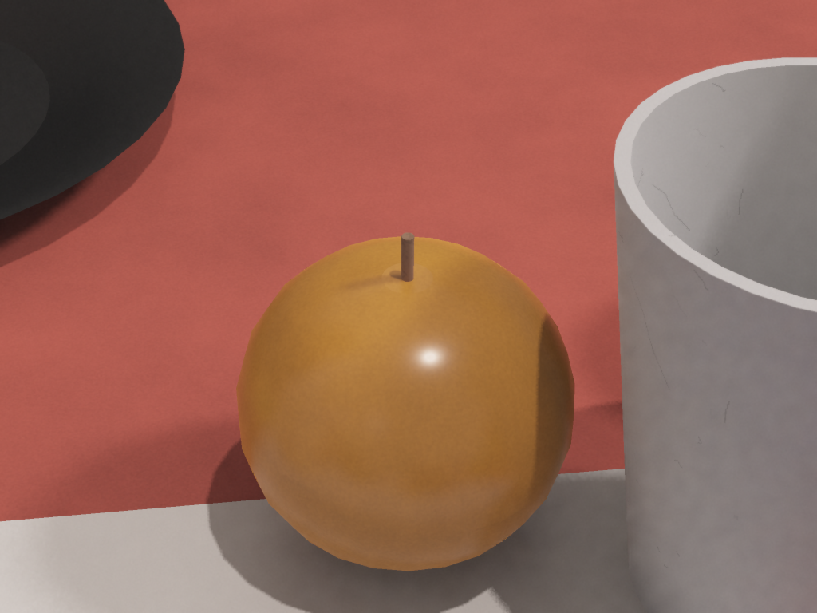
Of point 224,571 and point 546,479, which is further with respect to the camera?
point 224,571

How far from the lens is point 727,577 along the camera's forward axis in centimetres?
29.3

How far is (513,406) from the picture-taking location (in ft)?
0.977

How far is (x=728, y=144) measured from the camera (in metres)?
0.306

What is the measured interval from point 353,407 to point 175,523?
0.235 ft

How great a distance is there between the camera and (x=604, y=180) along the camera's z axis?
1.498 ft

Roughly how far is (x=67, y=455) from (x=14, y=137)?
0.456 feet

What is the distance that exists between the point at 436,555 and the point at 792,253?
9.8cm

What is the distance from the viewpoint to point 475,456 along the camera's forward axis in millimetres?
294

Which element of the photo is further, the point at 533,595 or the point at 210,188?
the point at 210,188

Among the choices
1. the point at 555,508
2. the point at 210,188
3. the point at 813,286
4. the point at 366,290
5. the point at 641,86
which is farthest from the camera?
the point at 641,86

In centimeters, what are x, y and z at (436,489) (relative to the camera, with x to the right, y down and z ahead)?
(0.5, 3.5, 29.5)

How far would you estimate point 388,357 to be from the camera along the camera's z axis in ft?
0.963

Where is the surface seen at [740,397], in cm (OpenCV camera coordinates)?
(5.6, 1.5, 26.0)

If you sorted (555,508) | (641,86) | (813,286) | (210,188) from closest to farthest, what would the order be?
1. (813,286)
2. (555,508)
3. (210,188)
4. (641,86)

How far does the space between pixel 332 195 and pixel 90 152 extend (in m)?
0.070

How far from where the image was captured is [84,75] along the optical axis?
0.485m

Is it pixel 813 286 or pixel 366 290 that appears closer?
pixel 366 290

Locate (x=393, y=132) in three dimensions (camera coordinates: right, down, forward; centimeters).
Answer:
(-0.5, -5.4, 47.7)

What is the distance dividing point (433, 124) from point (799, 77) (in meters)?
0.192

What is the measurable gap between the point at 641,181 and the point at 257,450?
0.304ft

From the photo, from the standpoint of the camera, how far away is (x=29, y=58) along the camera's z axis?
0.503m

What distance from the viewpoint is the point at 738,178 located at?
0.311 meters
